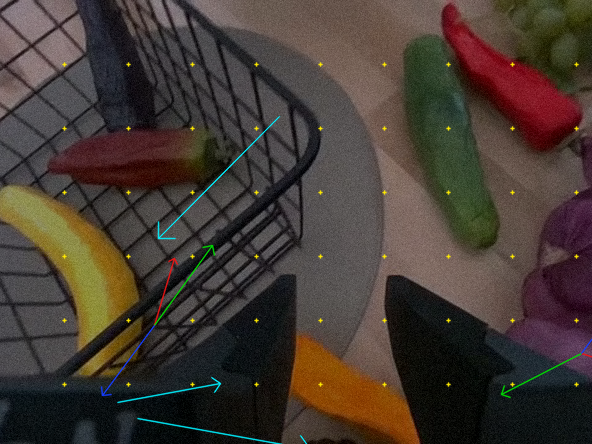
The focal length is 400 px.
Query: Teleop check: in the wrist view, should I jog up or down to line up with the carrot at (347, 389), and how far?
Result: down: 10.5 centimetres
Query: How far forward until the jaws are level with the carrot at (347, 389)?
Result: 7.4 centimetres
